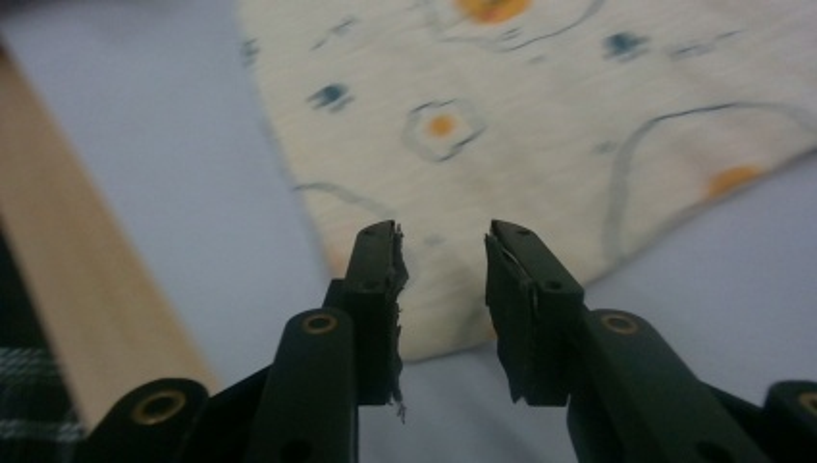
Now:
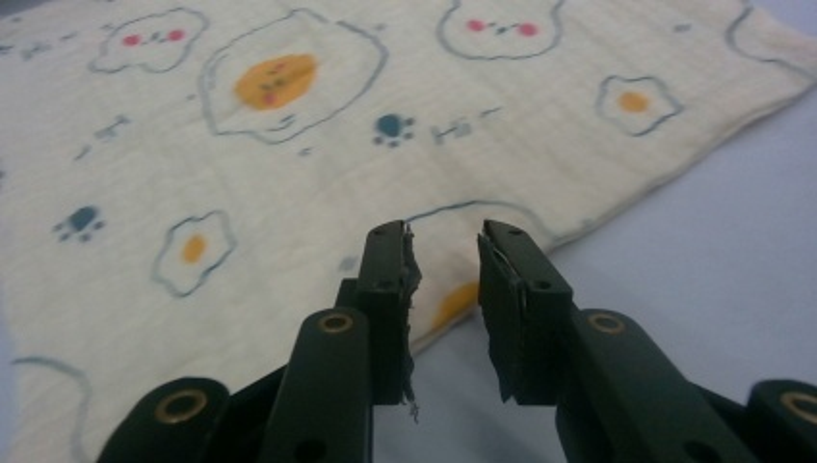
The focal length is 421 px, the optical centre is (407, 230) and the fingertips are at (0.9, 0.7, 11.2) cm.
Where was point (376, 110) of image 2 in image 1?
[606, 29]
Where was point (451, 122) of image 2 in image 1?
[688, 42]
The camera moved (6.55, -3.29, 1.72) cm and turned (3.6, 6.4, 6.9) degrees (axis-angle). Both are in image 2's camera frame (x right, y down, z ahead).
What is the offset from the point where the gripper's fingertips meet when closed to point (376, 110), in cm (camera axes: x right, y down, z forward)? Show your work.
Match in image 1: (606, 29)
Lens distortion: small
With the camera's turn undone = (606, 29) rotated by (-3.6, -6.4, -6.9) degrees = (525, 50)
Parallax in x = 525 - 376 = 149 px
Pixels from centre = 525 - 407 = 118 px
Depth = (focal length · move right - pixels from centre · move ahead) / parallax = (421 · 6.55 - 118 · 1.72) / 149 = (2757.55 - 202.96) / 149 = 2554.59 / 149 = 17.1 cm
Right of the camera = (x - centre x) · depth / focal length = (376 - 407) · 17.1 / 421 = -1.3 cm
Down from the camera = (y - centre y) · depth / focal length = (110 - 230) · 17.1 / 421 = -4.9 cm
From the fingertips = (right, down, depth) - fingertips = (-1.3, -4.9, 17.1) - (0.9, 0.7, 11.2) = (-2.2, -5.6, 5.9) cm
Between the fingers? no
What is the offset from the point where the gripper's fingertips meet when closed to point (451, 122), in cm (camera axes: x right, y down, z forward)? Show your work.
Match in image 1: (688, 42)
Lens distortion: small
With the camera's turn undone = (688, 42) rotated by (-3.6, -6.4, -6.9) degrees = (598, 56)
Parallax in x = 598 - 451 = 147 px
Pixels from centre = 598 - 407 = 191 px
Depth = (focal length · move right - pixels from centre · move ahead) / parallax = (421 · 6.55 - 191 · 1.72) / 147 = (2757.55 - 328.52) / 147 = 2429.03 / 147 = 16.5 cm
Right of the camera = (x - centre x) · depth / focal length = (451 - 407) · 16.5 / 421 = 1.7 cm
Down from the camera = (y - centre y) · depth / focal length = (122 - 230) · 16.5 / 421 = -4.2 cm
From the fingertips = (right, down, depth) - fingertips = (1.7, -4.2, 16.5) - (0.9, 0.7, 11.2) = (0.8, -4.9, 5.3) cm
Between the fingers? no
